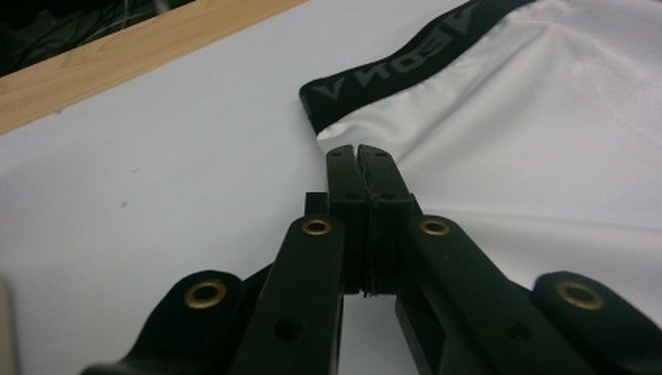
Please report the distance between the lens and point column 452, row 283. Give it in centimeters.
6.0 centimeters
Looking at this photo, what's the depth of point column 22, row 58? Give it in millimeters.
1379 millimeters
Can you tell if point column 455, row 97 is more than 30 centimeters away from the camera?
no
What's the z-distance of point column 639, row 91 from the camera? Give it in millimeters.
160 millimeters
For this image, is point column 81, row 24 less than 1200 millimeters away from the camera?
no
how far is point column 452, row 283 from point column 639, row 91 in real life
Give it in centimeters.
17.2 centimeters
